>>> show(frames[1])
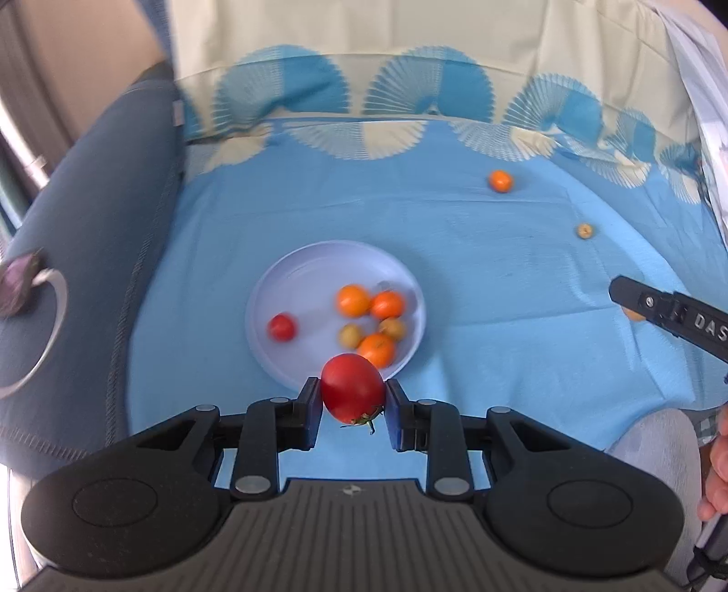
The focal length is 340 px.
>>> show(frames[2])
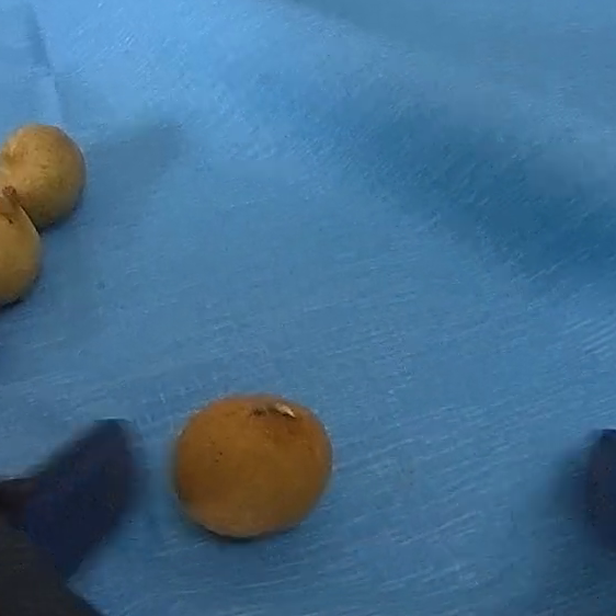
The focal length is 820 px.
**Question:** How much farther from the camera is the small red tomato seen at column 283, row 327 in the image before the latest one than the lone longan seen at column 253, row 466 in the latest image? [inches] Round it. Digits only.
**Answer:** 9

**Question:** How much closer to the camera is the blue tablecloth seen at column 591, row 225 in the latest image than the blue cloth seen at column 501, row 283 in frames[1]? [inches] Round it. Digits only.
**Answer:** 10

